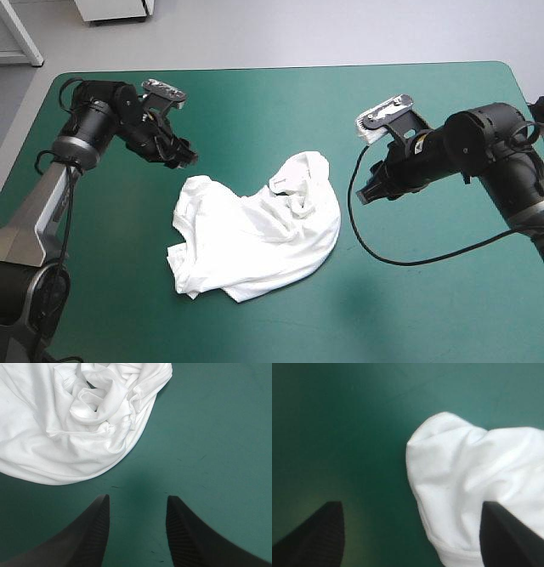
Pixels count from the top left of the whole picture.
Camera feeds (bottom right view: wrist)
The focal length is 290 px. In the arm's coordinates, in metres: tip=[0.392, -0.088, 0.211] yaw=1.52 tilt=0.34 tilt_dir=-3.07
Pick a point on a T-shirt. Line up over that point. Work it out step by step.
T-shirt: pixel (504, 477)
Where the gripper would land: (420, 479)
Error right in the picture ≈ 0.069 m
Error up in the picture ≈ -0.001 m
Picture right, in the arm's axes = (cos(yaw), sin(yaw)) = (cos(1.52), sin(1.52)) = (0.051, 0.999)
Picture up, in the arm's axes = (-sin(yaw), cos(yaw)) = (-0.999, 0.051)
Move = error right × picture right + error up × picture up = 0.069 × (0.051, 0.999) + (-0.001) × (-0.999, 0.051) = (0.005, 0.069) m
New position = tip + move = (0.392, -0.088) + (0.005, 0.069) = (0.397, -0.019) m
Distance to move = √(0.005² + 0.069²) = 0.069 m
Lined up before the move (within 0.02 m)? 0.069 ≥ 0.02, so no
